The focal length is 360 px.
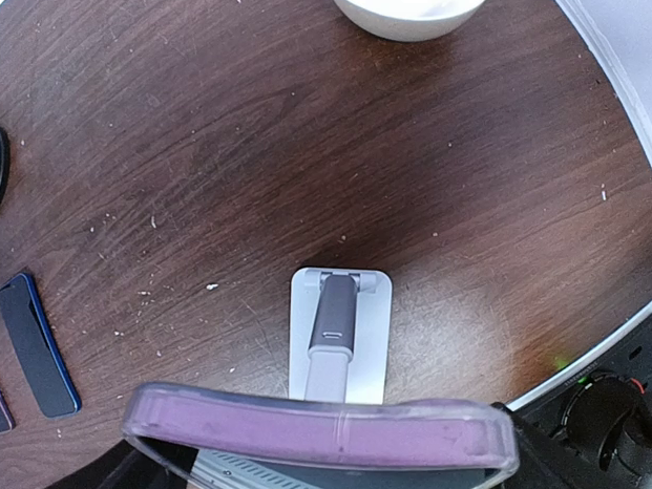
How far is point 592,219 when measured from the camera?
21.9 centimetres

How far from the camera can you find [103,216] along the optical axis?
25.7 centimetres

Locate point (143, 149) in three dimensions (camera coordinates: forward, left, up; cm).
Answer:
(25.2, 14.6, 7.5)

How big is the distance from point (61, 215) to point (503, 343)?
0.383m

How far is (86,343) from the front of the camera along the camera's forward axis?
262mm

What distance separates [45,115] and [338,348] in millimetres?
354

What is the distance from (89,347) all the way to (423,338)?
0.282 metres

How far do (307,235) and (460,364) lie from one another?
0.466 feet

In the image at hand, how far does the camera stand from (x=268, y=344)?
0.245 metres

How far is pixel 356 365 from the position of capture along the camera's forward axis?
0.756 ft

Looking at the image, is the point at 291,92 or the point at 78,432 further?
the point at 78,432

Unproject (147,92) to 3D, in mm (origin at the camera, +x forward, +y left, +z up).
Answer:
(251, 148, 125)

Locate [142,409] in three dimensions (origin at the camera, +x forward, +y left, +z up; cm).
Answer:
(5.3, 3.3, -2.9)

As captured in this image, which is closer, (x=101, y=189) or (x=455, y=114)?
(x=455, y=114)

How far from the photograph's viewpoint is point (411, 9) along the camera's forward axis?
222mm

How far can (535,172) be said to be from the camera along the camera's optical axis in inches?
8.79

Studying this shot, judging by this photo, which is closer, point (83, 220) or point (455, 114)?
point (455, 114)

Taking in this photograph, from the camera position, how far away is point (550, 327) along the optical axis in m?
0.224

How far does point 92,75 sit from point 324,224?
262 mm

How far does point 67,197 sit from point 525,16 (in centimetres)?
42.6

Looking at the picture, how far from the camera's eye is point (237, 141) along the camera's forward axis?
0.800ft
